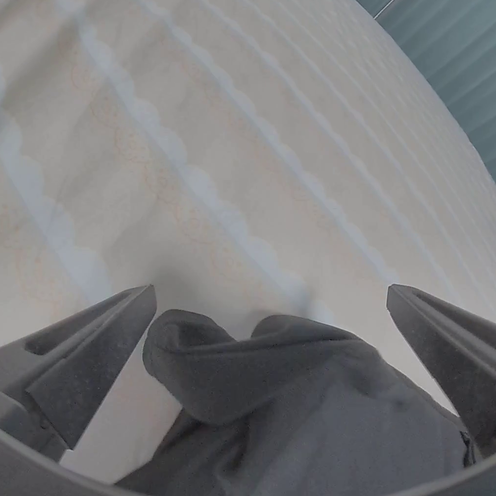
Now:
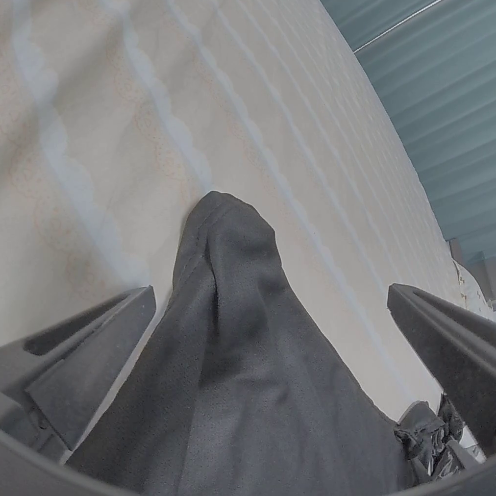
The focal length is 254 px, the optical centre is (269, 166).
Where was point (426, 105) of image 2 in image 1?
[463, 58]
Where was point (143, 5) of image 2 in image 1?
[104, 0]
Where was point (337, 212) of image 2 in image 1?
[366, 181]
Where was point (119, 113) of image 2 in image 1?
[74, 104]
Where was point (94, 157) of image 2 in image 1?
[45, 151]
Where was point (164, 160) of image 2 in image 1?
[125, 143]
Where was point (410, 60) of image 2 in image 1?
[437, 13]
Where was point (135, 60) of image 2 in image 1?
[93, 52]
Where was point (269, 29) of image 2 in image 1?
[262, 0]
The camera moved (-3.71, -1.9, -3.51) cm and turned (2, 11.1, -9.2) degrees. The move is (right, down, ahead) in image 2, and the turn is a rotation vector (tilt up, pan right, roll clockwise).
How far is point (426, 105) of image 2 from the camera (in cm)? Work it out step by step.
Match in image 1: (463, 58)
Lens distortion: too large to triangulate
Depth by eye ≈ 120.6 cm
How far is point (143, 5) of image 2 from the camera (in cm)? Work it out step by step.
Match in image 1: (104, 0)
Lens distortion: too large to triangulate
Depth by eye ≈ 17.6 cm
